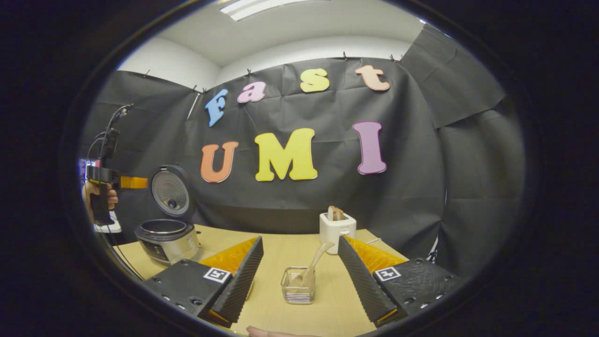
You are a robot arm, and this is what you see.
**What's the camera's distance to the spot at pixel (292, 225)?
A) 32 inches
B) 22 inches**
A)

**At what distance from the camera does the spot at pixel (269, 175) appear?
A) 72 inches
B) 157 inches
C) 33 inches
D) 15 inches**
C)

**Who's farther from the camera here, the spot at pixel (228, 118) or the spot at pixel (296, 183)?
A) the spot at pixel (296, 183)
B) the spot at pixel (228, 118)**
B)

